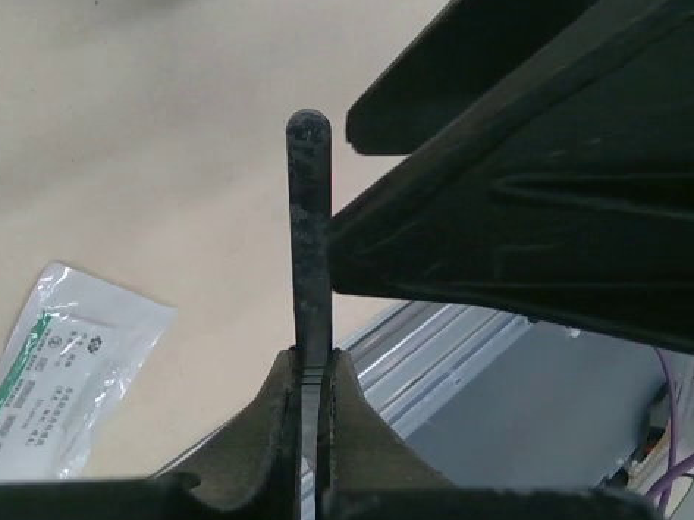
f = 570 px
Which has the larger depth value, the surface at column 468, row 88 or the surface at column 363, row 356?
The surface at column 363, row 356.
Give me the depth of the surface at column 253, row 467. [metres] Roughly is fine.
0.08 meters.
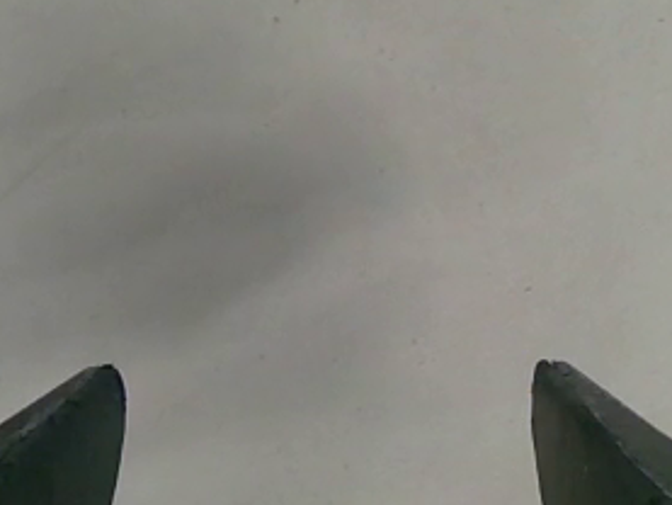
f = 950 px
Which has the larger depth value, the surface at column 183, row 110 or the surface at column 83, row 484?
The surface at column 183, row 110.
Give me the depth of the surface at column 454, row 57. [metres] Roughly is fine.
0.18 meters.
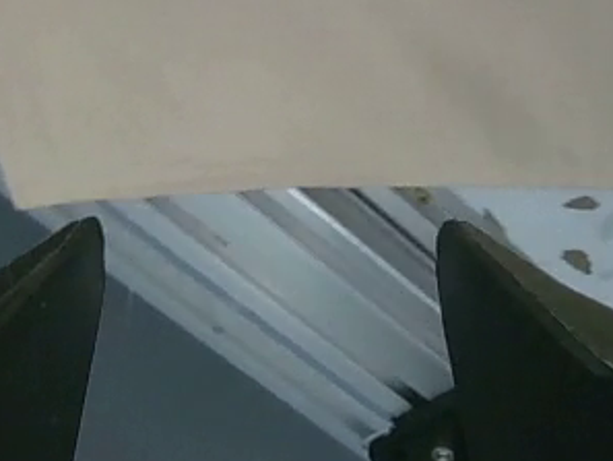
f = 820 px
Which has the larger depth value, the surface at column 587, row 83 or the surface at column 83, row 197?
The surface at column 83, row 197.
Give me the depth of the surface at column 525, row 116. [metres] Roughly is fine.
0.24 meters.
